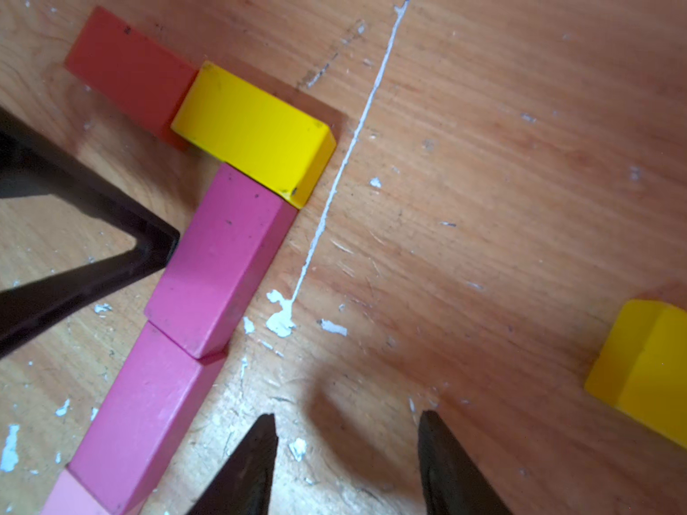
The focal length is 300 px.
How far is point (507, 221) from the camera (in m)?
0.104
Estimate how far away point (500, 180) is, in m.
0.106
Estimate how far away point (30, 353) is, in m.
0.142
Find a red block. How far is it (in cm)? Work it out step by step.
Position in the image: (116, 60)
Edge pixels: (120, 109), (161, 46)
Size in the image = √((161 − 120)² + (109 − 46)²) = 75 px
Actual size ≈ 2.9 cm
Distance from the camera = focal length × actual size / size in the image = 300 × 2.9 / 75 = 11.6 cm
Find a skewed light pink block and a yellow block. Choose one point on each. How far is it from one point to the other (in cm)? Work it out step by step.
Skewed light pink block: at (161, 386), depth ≈ 10.9 cm
Yellow block: at (232, 118), depth ≈ 11.3 cm
Difference across the image ≈ 9.6 cm
Depth difference = 11.3 − 10.9 = 0.4 cm
Distance = √(difference across the image² + depth difference²) = √(9.6² + 0.4²) = 9.6 cm
